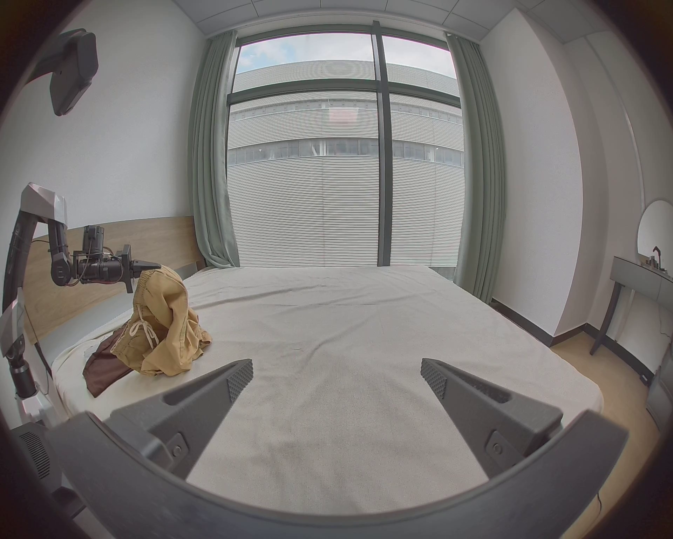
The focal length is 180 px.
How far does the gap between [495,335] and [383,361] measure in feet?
1.512

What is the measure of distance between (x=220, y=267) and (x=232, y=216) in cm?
46.3

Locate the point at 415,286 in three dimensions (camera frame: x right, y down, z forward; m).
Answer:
(0.467, 0.097, 1.016)

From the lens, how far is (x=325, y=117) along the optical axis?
1.270 meters

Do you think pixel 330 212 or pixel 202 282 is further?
pixel 330 212

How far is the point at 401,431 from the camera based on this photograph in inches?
10.54

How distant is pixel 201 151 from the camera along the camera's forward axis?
1112 mm

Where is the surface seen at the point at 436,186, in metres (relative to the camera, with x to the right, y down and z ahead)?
(0.844, -0.709, 1.336)

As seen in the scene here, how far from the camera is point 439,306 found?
30.25 inches

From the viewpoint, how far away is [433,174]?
1.311m

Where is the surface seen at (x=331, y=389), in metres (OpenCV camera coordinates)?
(-0.012, 0.284, 0.386)

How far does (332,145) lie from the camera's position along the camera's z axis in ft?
4.402

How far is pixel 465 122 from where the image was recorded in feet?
3.561

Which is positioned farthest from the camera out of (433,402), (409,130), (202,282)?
(409,130)

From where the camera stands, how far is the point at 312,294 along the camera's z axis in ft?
3.076

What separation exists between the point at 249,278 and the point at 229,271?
12.80 inches

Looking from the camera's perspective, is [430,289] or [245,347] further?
[430,289]

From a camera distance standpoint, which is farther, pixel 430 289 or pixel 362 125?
pixel 362 125

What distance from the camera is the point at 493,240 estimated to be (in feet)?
4.267

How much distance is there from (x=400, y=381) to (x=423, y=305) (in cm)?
47.7

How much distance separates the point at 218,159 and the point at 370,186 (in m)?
1.292

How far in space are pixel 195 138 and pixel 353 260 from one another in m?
1.766

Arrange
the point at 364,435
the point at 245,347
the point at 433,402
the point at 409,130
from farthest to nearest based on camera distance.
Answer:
the point at 409,130 > the point at 245,347 > the point at 433,402 > the point at 364,435
